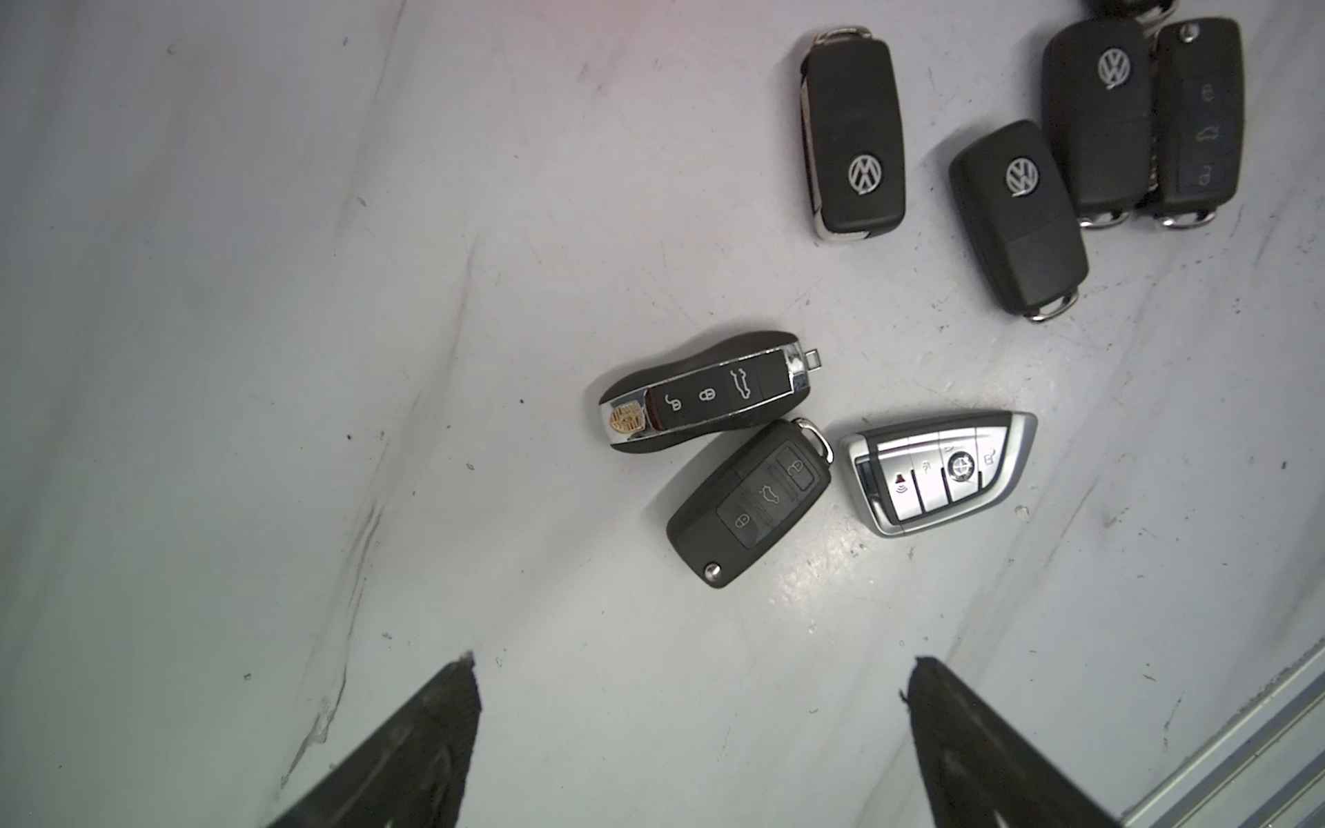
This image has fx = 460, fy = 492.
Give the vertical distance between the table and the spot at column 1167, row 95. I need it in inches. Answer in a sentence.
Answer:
Measured up from the table, the spot at column 1167, row 95 is at 0.6 inches.
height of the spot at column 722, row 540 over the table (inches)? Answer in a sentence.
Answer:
Measured up from the table, the spot at column 722, row 540 is at 0.6 inches.
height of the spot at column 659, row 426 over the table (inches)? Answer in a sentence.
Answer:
Relative to the table, the height of the spot at column 659, row 426 is 0.6 inches.
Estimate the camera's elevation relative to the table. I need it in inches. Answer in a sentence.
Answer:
The camera is 7.2 inches above the table.
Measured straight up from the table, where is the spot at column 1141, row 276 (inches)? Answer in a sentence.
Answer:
The spot at column 1141, row 276 is 0.0 inches above the table.
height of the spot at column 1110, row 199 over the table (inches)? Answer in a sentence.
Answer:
The spot at column 1110, row 199 is 0.6 inches above the table.
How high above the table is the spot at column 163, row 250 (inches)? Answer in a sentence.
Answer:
Measured up from the table, the spot at column 163, row 250 is at 0.0 inches.
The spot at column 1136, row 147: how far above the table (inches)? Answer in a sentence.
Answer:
The spot at column 1136, row 147 is 0.6 inches above the table.
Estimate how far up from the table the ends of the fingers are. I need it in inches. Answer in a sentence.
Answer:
To bring its tips level with the table, the hand must descend 3.6 inches.
